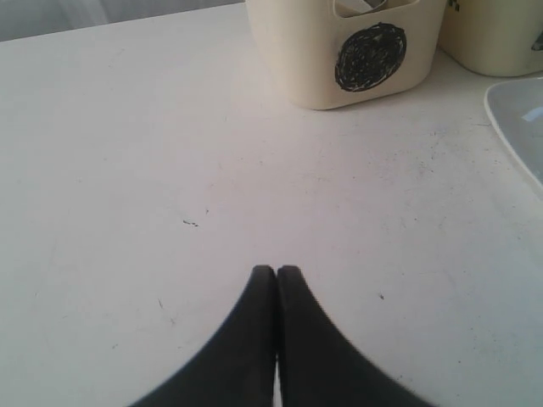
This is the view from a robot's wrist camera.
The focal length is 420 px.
Q1. Distance, the circle bin located at 338,51 to the spot at pixel 489,68 in centimeters?
A1. 16.8 cm.

Q2. what depth is the spot at pixel 212,343 at
Give it in centimeters.
A2. 7.8 cm.

Q3. Would you say the circle bin located at 338,51 sits under 21 cm away from the camera? Reply YES or NO.
A3. NO.

Q4. Assess if the spot at pixel 473,242 is at a larger distance from the camera than the spot at pixel 301,371. Reply YES or NO.
A4. YES.

Q5. If I'm looking through this camera, how far away is the spot at pixel 489,68 in centimeters?
A5. 41.3 cm.

Q6. Where along the depth axis is the spot at pixel 267,186, counting from the camera in centimeters?
A6. 34.0 cm.

Q7. Is the spot at pixel 470,168 less than 10 cm out from the lens? Reply YES or NO.
A7. NO.

Q8. What's the depth to the spot at pixel 399,59 in centimeters?
A8. 37.6 cm.

